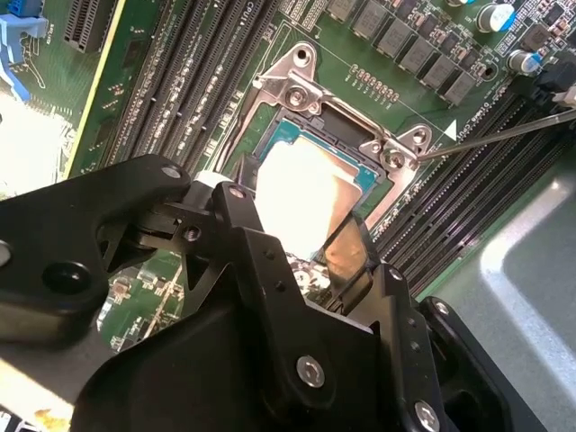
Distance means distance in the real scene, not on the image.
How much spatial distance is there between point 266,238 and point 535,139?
12.1 cm

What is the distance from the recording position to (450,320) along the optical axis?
0.11 m

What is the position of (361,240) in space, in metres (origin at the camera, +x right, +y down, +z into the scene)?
(0.028, 0.010, 0.136)

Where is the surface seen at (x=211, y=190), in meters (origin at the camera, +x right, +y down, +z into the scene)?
(-0.025, -0.008, 0.117)

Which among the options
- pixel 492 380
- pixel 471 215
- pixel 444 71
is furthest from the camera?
pixel 471 215

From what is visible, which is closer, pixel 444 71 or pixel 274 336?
pixel 274 336

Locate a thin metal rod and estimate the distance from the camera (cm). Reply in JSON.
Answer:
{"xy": [535, 125], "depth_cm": 10.0}

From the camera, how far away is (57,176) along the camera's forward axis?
150 mm

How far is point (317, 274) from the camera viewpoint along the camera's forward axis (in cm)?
17.2

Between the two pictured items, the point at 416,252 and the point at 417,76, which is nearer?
the point at 417,76

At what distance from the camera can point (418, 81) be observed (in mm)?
131

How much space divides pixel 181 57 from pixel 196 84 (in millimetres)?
10

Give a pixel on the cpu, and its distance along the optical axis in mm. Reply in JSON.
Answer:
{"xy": [302, 185], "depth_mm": 141}

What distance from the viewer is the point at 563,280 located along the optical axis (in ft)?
0.44

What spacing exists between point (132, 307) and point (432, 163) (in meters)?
0.16

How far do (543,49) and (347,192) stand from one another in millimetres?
85

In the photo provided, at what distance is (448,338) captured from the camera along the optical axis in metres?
0.10

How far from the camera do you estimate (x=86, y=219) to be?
7.2 centimetres

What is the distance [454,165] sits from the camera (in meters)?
0.15
